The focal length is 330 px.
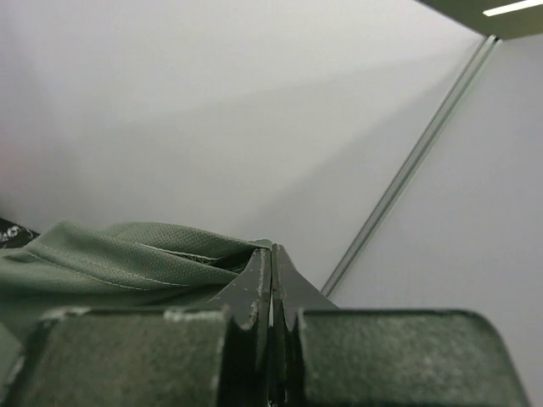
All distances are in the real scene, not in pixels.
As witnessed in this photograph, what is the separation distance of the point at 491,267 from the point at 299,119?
19.14 inches

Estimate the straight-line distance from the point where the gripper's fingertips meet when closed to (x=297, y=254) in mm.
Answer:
790

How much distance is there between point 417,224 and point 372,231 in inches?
5.99

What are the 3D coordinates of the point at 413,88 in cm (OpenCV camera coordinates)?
(30.6, -26.2, 72.9)

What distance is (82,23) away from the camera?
28.29 inches

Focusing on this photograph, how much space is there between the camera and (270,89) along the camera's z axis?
2.468 ft

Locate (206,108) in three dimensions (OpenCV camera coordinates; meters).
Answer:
(-0.160, -0.232, 0.777)

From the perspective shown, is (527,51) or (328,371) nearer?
(328,371)

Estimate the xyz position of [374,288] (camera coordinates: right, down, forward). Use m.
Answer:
(0.230, 0.188, 0.765)

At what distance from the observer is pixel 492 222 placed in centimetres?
54.7

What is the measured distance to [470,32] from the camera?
678 mm

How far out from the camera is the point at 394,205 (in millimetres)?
804

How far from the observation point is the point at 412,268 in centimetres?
67.6

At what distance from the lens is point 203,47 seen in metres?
0.727

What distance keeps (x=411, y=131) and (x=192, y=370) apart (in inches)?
32.36

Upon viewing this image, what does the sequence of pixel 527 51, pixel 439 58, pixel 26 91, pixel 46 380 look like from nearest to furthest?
1. pixel 46 380
2. pixel 527 51
3. pixel 439 58
4. pixel 26 91

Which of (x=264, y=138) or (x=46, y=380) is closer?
(x=46, y=380)

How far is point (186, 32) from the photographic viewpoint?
28.22 inches

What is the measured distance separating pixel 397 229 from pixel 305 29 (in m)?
0.485

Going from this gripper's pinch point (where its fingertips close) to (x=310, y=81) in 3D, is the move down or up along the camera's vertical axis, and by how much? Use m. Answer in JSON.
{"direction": "up", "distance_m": 0.299}

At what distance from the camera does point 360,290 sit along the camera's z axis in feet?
2.661

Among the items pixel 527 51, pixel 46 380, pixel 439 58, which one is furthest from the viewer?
pixel 439 58

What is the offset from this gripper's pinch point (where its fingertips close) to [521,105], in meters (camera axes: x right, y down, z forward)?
(0.431, -0.197, 0.423)

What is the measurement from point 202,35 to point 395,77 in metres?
0.432

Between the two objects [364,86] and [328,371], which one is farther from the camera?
[364,86]

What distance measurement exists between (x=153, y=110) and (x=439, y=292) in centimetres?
72.4

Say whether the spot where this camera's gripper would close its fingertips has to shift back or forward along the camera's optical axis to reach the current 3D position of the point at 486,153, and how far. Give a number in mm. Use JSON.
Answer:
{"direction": "forward", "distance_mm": 457}
